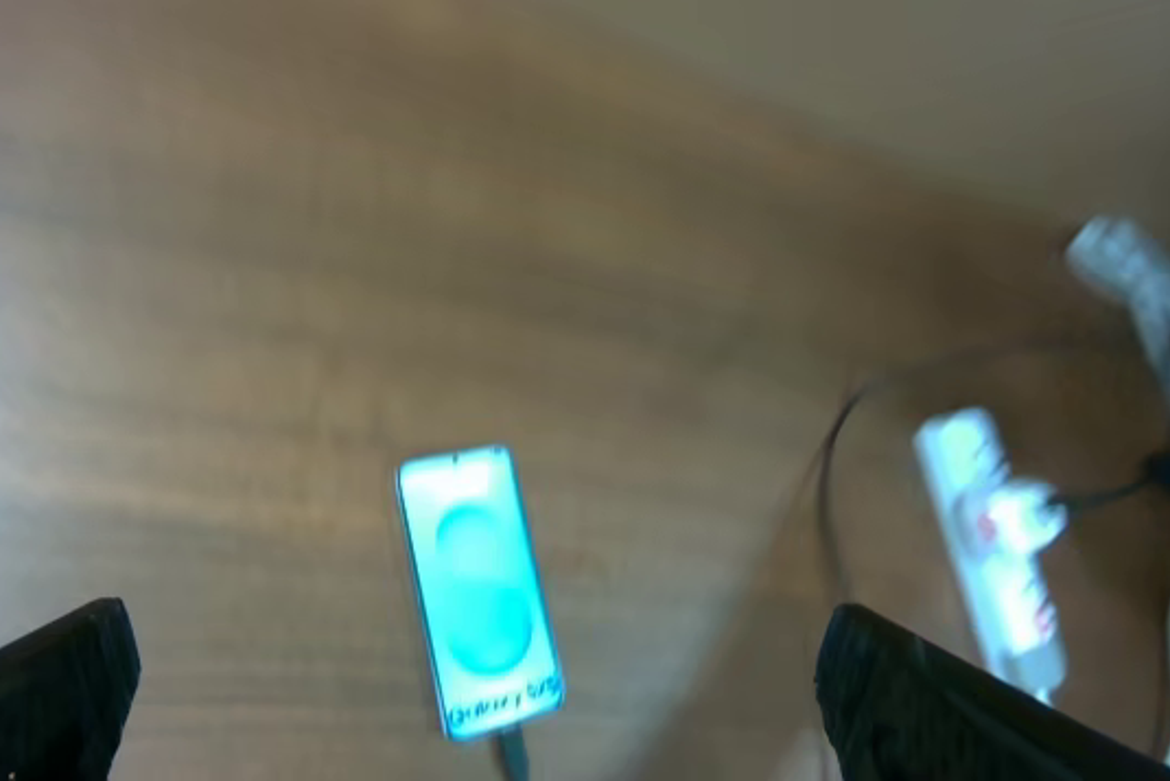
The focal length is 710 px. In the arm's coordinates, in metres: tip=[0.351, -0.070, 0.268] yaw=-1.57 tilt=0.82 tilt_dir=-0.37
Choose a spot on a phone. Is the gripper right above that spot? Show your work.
Phone: pixel (495, 661)
Going straight down, the gripper lands at: (273, 610)
Offset right in the picture ≈ 0.117 m
Offset up in the picture ≈ -0.025 m
Picture right, in the arm's axes = (cos(yaw), sin(yaw)) = (cos(-1.57), sin(-1.57)) = (0.001, -1.000)
Picture up, in the arm's axes = (-sin(yaw), cos(yaw)) = (1.000, 0.001)
Move = offset right * picture right + offset up * picture up = 0.117 * (0.001, -1.000) + (-0.025) * (1.000, 0.001) = (-0.025, -0.117) m
New position = tip + move = (0.351, -0.070) + (-0.025, -0.117) = (0.326, -0.187) m
Length of the move = sqrt((-0.025)^2 + (-0.117)^2) = 0.120 m
Lined up (within 0.02 m)? 0.120 >= 0.02, so no
